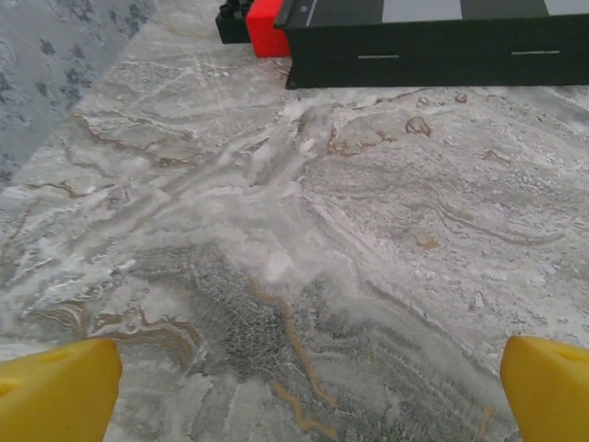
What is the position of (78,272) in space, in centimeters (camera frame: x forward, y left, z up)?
(18.6, 10.4, -2.5)

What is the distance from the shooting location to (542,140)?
186 millimetres

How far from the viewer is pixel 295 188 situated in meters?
0.194

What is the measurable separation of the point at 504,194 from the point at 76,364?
17.4cm

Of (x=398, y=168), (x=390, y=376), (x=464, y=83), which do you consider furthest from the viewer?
(x=464, y=83)

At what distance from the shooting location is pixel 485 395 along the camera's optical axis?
12.7 cm

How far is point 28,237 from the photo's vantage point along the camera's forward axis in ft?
0.671

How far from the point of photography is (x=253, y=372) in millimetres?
145

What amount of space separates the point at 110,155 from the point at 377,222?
166 millimetres

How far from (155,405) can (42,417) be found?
0.081 metres

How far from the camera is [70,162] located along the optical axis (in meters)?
0.236

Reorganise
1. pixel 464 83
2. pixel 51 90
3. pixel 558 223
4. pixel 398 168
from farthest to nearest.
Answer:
pixel 51 90 > pixel 464 83 > pixel 398 168 > pixel 558 223

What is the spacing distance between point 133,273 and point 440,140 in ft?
0.544

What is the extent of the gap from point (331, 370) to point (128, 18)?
40.6 cm

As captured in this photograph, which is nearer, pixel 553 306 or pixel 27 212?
pixel 553 306

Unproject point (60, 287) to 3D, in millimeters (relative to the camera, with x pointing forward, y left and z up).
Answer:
(182, 110, -31)

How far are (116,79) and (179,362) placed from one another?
22.7 cm

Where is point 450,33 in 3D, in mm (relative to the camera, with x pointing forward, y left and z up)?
(190, -79, 95)

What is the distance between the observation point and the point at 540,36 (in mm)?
182

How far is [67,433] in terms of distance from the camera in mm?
77

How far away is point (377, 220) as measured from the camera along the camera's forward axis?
175 millimetres

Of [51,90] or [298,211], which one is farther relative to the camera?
[51,90]

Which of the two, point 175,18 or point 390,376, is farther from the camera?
point 175,18
